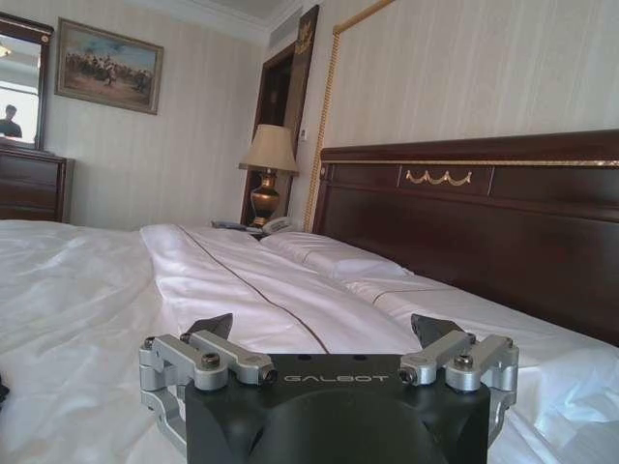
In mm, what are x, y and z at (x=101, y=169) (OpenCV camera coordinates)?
(-1835, -577, 3372)

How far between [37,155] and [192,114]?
1367mm

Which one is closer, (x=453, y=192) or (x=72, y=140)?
(x=453, y=192)

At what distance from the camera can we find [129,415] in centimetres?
47.3

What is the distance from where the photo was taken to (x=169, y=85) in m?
3.494

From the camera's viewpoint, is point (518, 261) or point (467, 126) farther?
point (467, 126)

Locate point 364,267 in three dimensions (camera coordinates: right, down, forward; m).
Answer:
(0.233, 0.133, 1.508)

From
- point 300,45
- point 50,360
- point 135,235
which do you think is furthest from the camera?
point 300,45

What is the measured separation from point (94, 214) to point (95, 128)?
762 mm

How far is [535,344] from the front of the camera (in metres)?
0.785

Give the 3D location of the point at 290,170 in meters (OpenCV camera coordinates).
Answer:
(-0.103, -0.437, 2.615)

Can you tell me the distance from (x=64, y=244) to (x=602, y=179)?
1619 mm

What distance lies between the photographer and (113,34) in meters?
3.225

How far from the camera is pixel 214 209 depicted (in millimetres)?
3861

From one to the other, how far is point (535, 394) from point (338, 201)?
1604 mm

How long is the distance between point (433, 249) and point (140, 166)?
2946 mm

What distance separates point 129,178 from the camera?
348.0 centimetres

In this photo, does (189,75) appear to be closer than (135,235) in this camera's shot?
No

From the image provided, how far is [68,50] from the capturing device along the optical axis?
3.110 meters

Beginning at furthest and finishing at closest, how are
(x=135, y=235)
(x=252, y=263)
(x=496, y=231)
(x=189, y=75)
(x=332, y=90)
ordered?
(x=189, y=75)
(x=332, y=90)
(x=135, y=235)
(x=496, y=231)
(x=252, y=263)

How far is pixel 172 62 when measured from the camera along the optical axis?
3470 millimetres

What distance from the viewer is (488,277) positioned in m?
1.265

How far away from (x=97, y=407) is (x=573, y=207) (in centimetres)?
119.3
